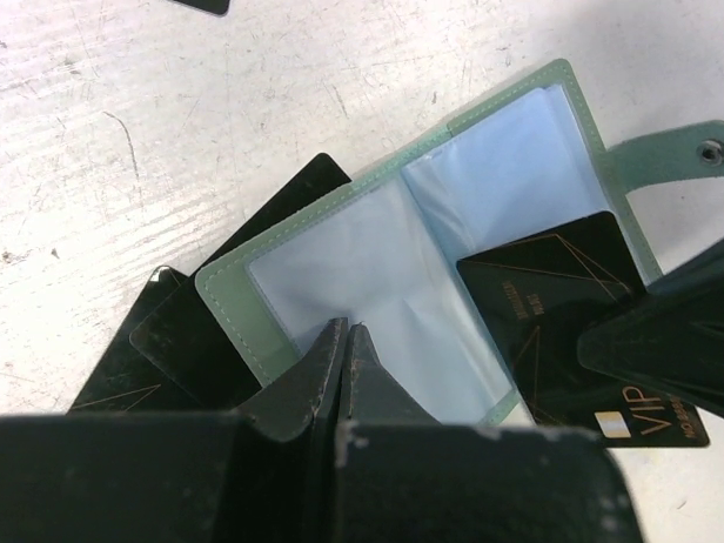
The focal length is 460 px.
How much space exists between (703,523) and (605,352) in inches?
5.88

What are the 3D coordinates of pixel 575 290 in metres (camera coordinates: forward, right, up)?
(0.143, 0.066, -0.006)

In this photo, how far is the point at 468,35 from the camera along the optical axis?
17.3 cm

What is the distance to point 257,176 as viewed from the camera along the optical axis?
0.487 ft

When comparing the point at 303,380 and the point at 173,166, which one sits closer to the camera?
the point at 303,380

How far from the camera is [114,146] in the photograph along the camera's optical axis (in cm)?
13.5

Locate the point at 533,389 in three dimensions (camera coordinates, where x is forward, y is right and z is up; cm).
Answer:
(16.7, 6.2, -4.3)

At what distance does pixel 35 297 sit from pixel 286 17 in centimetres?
11.5

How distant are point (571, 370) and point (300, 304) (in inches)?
3.68

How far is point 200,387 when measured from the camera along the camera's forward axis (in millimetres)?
141

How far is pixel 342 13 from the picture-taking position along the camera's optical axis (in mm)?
157

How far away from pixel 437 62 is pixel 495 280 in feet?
0.268

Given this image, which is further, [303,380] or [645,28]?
[645,28]

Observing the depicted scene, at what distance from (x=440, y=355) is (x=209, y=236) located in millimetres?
88

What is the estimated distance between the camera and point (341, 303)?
0.153 m

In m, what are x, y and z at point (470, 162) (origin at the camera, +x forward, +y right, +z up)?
(0.169, 0.040, 0.040)

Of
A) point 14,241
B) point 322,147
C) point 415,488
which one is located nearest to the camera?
point 415,488

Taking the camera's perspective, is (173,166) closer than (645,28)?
Yes

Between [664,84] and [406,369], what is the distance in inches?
6.83

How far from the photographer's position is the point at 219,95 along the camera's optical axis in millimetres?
145

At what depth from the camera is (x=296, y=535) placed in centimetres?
6.2

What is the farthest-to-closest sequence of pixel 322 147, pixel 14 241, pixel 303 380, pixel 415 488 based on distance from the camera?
pixel 322 147, pixel 14 241, pixel 303 380, pixel 415 488

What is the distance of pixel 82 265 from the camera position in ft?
0.435
